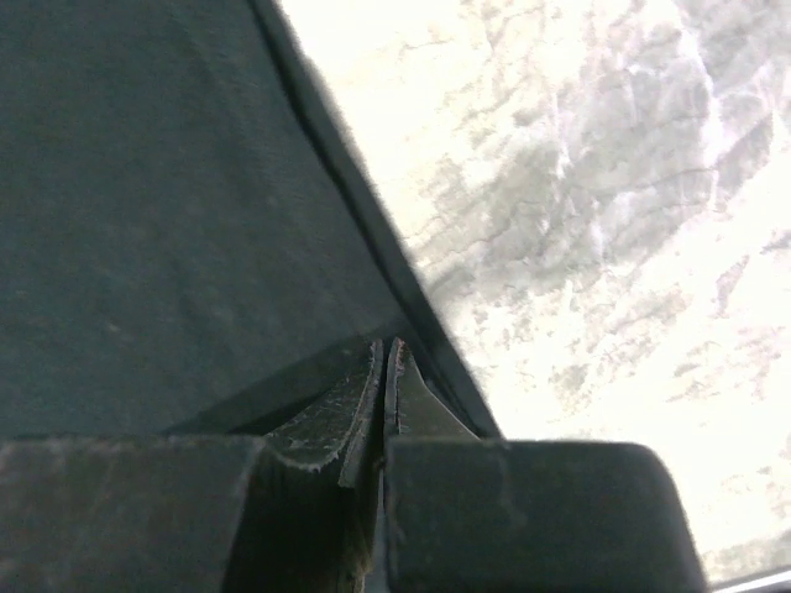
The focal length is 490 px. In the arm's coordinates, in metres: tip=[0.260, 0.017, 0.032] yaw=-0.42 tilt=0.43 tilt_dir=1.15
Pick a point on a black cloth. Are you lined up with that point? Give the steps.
Black cloth: pixel (202, 256)
Where the gripper would land: (391, 317)
Offset right in the picture ≈ -0.062 m
Offset up in the picture ≈ 0.024 m
Picture right, in the arm's axes = (cos(yaw), sin(yaw)) = (cos(-0.42), sin(-0.42)) = (0.913, -0.408)
Picture up, in the arm's axes = (-sin(yaw), cos(yaw)) = (0.408, 0.913)
Move = offset right · picture right + offset up · picture up = -0.062 · (0.913, -0.408) + 0.024 · (0.408, 0.913) = (-0.047, 0.047) m
New position = tip + move = (0.260, 0.017) + (-0.047, 0.047) = (0.213, 0.064) m
Distance to move = √((-0.047)² + 0.047²) = 0.066 m
Lined up (within 0.02 m)? 0.066 ≥ 0.02, so no
